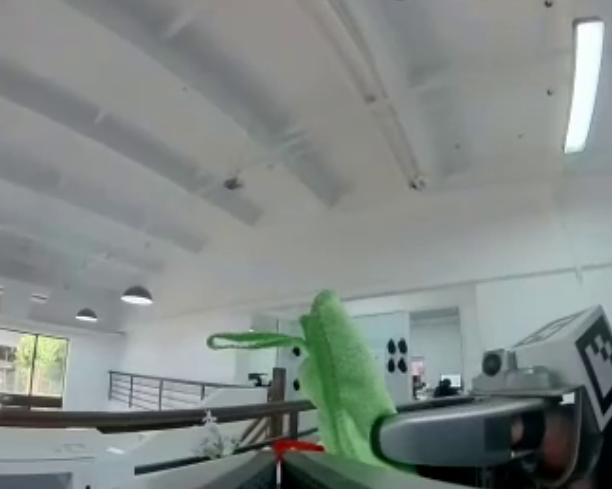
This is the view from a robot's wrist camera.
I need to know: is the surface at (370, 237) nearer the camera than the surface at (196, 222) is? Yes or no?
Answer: yes
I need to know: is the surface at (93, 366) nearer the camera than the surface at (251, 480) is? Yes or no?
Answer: no
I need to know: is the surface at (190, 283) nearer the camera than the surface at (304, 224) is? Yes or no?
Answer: no
